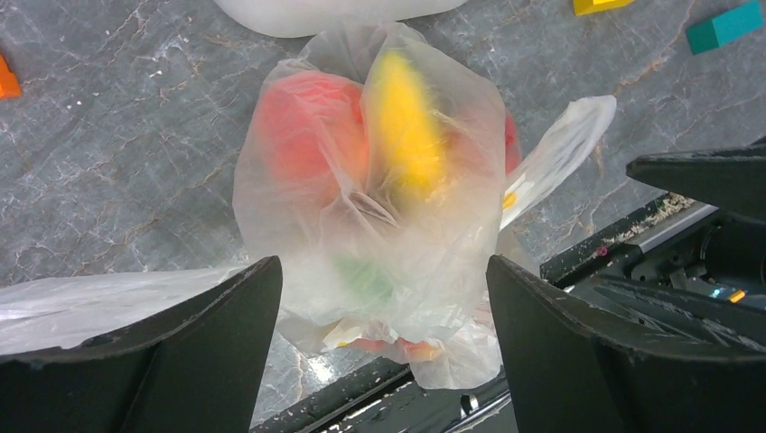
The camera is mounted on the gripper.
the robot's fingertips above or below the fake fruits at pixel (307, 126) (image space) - Below.
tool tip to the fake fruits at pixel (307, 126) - 8.8 centimetres.
